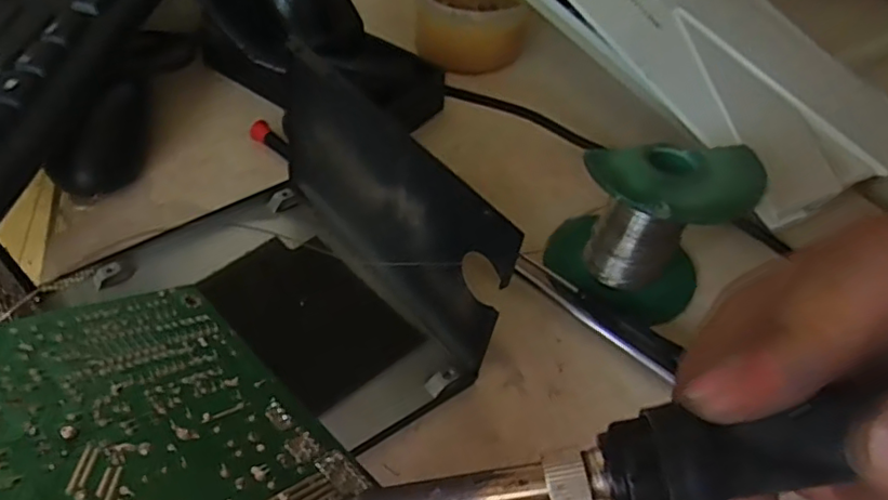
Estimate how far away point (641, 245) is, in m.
0.249
